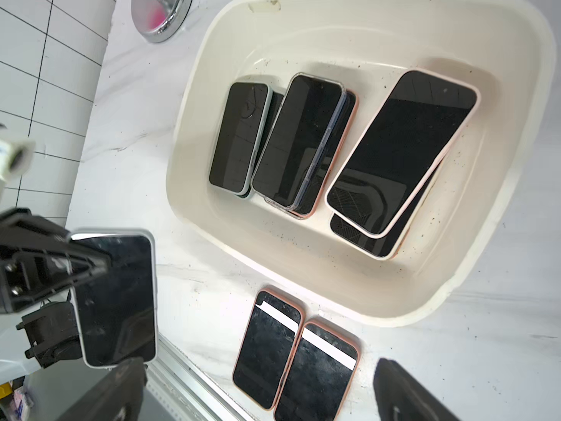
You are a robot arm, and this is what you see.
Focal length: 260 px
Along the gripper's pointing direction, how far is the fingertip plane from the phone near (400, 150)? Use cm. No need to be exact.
20 cm
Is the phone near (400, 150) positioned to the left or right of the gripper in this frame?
Right
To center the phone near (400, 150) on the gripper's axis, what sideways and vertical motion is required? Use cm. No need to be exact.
Right by 14 cm, then up by 4 cm
